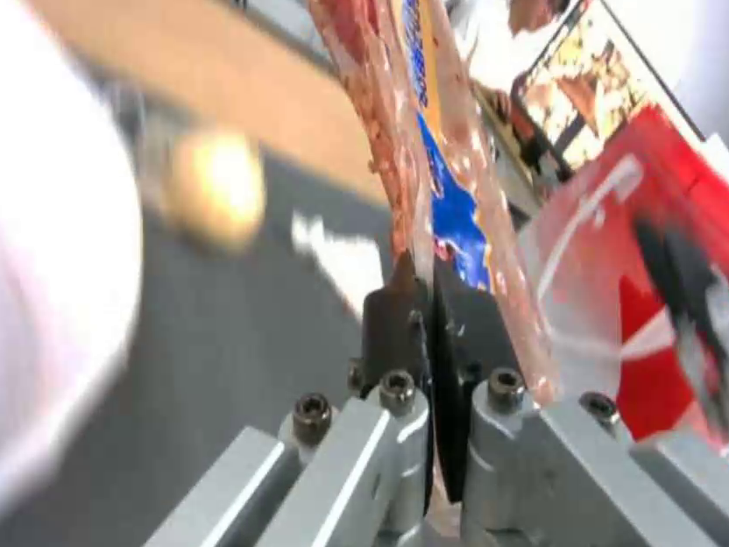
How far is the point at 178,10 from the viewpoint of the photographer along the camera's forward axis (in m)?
0.513

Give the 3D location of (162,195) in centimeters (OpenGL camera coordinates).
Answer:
(-13.9, 4.0, -30.0)

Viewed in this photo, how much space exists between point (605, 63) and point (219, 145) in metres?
1.530

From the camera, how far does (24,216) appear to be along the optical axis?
0.656 feet

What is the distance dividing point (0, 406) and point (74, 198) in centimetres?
7.6

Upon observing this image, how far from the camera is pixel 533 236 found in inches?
18.67

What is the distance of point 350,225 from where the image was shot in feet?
1.633

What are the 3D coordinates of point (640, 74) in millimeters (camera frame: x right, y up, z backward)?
(953, 517, -1421)

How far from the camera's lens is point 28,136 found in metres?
0.198

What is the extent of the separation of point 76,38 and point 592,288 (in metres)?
0.489

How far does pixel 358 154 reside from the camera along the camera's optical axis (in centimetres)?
63.1

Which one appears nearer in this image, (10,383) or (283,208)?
(10,383)

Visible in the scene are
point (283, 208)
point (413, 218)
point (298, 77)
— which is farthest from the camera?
point (298, 77)

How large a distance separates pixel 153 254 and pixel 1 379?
116mm

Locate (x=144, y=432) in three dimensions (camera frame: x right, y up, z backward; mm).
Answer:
(-120, -65, -236)

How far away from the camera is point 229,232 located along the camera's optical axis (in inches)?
12.62

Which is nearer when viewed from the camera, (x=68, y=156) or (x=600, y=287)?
(x=68, y=156)

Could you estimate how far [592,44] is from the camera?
4.682 ft

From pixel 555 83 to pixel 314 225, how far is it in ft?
4.357

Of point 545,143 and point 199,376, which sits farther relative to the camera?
point 545,143

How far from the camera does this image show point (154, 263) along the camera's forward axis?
11.72 inches

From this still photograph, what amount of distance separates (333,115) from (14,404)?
1.700ft

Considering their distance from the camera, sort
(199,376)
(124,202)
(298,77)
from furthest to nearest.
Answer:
(298,77), (199,376), (124,202)
